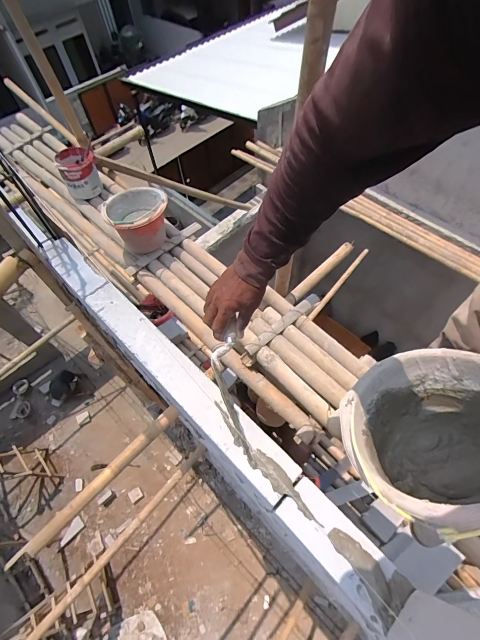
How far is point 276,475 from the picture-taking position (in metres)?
0.520

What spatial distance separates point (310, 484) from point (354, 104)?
1.733 ft

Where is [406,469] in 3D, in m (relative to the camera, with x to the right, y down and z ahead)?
(0.318, 0.285, 0.607)

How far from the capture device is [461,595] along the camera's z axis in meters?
1.543

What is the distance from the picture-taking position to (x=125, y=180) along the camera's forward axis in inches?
79.59

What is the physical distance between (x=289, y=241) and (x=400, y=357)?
1.091 feet

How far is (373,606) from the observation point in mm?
435

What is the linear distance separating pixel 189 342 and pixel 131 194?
1302 millimetres

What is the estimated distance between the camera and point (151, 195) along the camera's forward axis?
1.440 meters

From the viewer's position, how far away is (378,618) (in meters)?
0.430

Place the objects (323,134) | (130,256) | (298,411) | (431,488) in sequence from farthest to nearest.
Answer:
(130,256) → (298,411) → (431,488) → (323,134)

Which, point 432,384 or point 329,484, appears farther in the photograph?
point 329,484

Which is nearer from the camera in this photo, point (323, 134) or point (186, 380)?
point (323, 134)

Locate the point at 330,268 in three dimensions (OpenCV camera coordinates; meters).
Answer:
(0.423, -0.241, 1.480)

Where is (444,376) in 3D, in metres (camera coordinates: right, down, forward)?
(0.383, 0.105, 0.596)

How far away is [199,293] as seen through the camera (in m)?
1.340

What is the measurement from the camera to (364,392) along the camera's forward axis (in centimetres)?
60.0

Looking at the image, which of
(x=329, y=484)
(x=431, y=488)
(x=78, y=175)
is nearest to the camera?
(x=431, y=488)

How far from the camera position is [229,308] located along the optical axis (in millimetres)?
519

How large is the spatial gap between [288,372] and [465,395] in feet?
1.761

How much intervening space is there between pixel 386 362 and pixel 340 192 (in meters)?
0.362

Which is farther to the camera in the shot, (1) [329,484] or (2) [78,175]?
(1) [329,484]
